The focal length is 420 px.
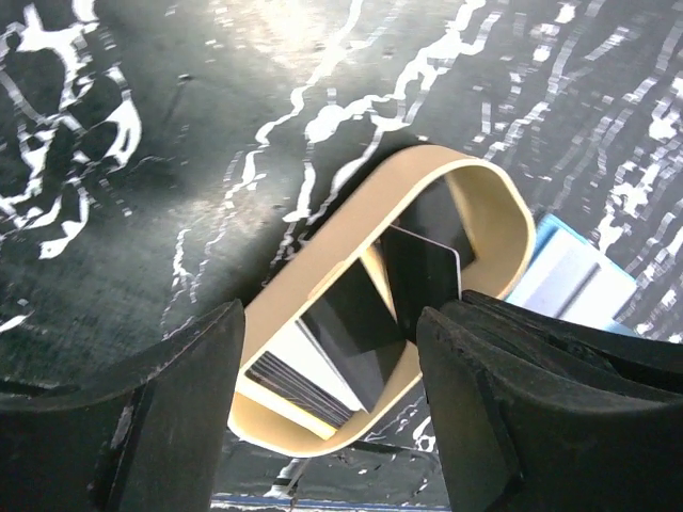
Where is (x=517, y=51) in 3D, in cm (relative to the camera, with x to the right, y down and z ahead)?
(9.8, -11.1, 22.2)

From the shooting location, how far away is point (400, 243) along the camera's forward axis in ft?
0.713

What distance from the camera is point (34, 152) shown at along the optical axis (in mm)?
163

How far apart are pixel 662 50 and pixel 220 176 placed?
28.2 centimetres

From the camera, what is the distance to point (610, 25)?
0.237 m

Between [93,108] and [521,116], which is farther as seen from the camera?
[521,116]

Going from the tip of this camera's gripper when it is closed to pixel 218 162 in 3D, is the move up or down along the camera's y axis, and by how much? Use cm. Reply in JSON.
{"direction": "up", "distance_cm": 6.3}

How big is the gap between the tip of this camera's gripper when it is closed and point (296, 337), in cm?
6.3

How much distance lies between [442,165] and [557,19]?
0.389 ft

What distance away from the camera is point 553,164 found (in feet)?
0.886

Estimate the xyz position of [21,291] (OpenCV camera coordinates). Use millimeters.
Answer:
(-140, 15, 185)

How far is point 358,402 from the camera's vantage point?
0.244 metres

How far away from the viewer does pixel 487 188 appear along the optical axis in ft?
0.720

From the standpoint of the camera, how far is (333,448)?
24.9 cm

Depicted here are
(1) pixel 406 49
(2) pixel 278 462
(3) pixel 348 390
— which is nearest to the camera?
(1) pixel 406 49

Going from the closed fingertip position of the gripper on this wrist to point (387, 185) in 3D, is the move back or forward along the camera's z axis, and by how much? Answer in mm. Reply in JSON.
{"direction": "forward", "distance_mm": 48}

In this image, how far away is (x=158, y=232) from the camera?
19.5 centimetres

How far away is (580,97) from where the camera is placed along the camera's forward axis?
9.94 inches

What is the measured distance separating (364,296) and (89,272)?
13.6cm

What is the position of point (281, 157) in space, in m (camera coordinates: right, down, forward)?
(-0.025, -0.049, 0.201)

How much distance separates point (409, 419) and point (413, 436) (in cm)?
2.6

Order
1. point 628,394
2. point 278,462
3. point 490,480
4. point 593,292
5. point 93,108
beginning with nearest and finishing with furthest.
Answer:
point 490,480 → point 628,394 → point 93,108 → point 278,462 → point 593,292

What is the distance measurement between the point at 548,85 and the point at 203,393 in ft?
0.806

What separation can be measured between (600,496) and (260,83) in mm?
180

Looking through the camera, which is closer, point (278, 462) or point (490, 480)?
point (490, 480)

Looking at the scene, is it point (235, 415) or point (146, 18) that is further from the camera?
point (235, 415)

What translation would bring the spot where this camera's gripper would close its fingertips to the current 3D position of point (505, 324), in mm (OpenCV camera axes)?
(75, 9, 29)
